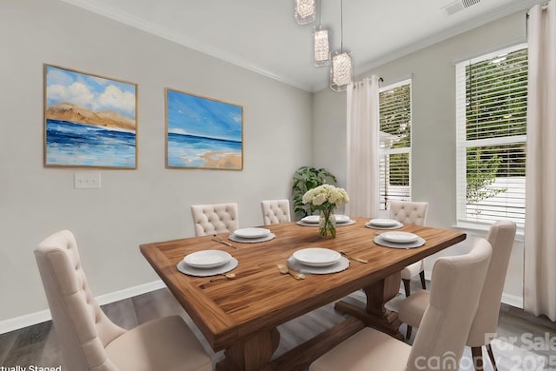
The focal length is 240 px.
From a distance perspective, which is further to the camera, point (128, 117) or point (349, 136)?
point (349, 136)

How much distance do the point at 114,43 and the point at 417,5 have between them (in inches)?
121

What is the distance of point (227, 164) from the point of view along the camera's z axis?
333 centimetres

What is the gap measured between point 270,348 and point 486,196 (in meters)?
2.79

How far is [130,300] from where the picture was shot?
2524 millimetres

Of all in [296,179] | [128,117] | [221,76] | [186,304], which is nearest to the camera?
[186,304]

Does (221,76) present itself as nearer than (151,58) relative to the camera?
No

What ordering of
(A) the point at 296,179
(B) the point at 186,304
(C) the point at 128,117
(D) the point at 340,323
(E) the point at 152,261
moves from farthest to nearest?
(A) the point at 296,179 → (C) the point at 128,117 → (D) the point at 340,323 → (E) the point at 152,261 → (B) the point at 186,304

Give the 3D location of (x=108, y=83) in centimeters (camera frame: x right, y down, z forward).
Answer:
(-170, -103, 244)

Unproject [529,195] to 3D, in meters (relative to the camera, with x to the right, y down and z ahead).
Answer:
(2.28, 0.09, 2.19)

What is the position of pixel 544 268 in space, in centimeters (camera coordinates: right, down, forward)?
(236, 74, 215)

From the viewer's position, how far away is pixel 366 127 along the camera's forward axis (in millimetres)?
3546

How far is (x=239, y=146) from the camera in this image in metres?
3.45

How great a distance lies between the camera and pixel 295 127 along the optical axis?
4.24 metres

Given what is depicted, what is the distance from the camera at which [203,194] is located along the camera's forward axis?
314 centimetres

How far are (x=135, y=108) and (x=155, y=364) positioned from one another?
8.10 feet

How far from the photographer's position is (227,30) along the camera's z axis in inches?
109

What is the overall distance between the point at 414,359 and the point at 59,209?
9.34ft

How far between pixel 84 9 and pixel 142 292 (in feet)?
9.53

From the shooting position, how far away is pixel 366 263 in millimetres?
1206

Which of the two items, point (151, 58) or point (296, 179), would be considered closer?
point (151, 58)

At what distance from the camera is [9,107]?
2.01 m

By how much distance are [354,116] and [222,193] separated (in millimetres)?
2283
